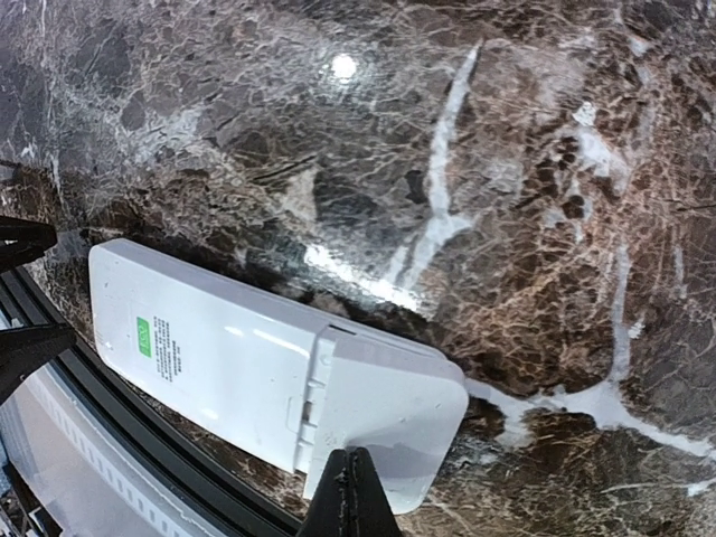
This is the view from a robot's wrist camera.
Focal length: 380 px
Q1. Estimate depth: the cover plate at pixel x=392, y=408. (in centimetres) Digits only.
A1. 9.2

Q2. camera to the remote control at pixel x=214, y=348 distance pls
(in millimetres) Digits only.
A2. 109

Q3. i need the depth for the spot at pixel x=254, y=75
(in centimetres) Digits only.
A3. 10.4

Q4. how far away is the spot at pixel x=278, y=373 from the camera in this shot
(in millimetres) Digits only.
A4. 102

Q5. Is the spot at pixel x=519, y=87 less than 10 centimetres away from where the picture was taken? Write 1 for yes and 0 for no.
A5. 1

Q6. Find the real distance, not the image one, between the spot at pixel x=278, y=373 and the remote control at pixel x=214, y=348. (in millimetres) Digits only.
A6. 23

